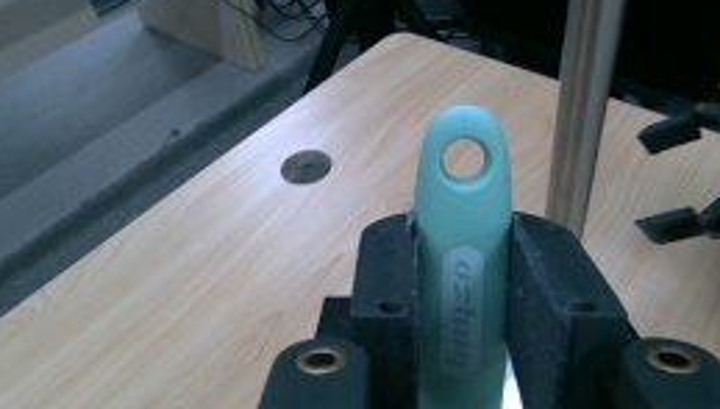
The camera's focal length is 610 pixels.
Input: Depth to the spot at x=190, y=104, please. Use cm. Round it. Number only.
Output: 174
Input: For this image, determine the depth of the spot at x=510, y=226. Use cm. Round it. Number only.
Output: 11
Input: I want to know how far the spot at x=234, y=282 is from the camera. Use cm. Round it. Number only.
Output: 49
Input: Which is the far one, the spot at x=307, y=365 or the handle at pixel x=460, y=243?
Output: handle at pixel x=460, y=243
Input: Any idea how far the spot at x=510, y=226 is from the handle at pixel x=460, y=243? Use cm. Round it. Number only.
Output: 1
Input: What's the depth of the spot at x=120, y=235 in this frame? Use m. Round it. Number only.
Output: 0.55
